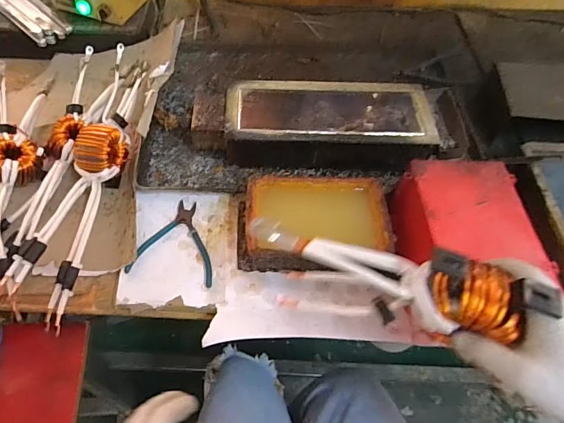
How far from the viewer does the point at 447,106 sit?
73.4 cm

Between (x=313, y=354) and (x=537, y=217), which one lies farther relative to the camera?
(x=313, y=354)

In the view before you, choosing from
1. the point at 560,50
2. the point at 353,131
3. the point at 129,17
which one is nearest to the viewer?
the point at 353,131

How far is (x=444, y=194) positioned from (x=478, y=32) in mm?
692

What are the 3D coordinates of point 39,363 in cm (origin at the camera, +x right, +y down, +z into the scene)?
(-35.6, 22.2, 56.6)

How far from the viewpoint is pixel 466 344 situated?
37.1cm

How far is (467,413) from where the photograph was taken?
1312mm

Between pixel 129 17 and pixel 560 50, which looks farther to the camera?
pixel 560 50

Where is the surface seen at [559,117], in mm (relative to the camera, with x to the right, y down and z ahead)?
(492, -172, 772)

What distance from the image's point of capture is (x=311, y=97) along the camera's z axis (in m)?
0.694

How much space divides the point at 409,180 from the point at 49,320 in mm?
537

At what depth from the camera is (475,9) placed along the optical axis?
43.08 inches

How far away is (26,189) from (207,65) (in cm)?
44.0

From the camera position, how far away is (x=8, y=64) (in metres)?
0.826

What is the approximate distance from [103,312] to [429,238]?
0.465m

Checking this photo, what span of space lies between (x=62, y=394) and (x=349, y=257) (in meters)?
0.458

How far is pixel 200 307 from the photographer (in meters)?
0.561

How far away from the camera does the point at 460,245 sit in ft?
1.715

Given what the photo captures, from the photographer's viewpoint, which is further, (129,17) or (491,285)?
(129,17)

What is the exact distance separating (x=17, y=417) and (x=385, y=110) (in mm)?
725

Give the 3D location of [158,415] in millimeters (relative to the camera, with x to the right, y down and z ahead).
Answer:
(-121, 197, 389)

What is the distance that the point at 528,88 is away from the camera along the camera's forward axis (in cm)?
77.8

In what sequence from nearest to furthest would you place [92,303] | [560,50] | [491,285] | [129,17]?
[491,285] → [92,303] → [129,17] → [560,50]
